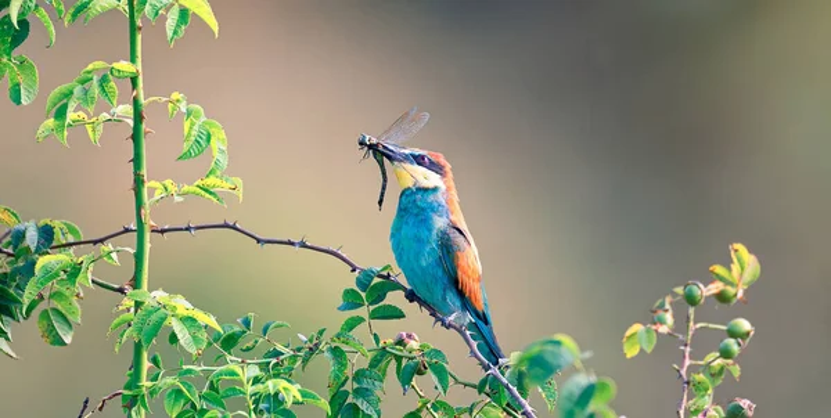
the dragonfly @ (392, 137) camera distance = 1.51 meters
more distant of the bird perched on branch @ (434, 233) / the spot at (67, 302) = the bird perched on branch @ (434, 233)
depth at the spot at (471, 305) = 1.49 meters
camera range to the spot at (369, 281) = 1.21 meters
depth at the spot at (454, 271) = 1.48 meters
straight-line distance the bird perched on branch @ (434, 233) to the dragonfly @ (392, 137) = 0.10 meters
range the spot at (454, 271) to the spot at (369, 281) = 0.28 meters
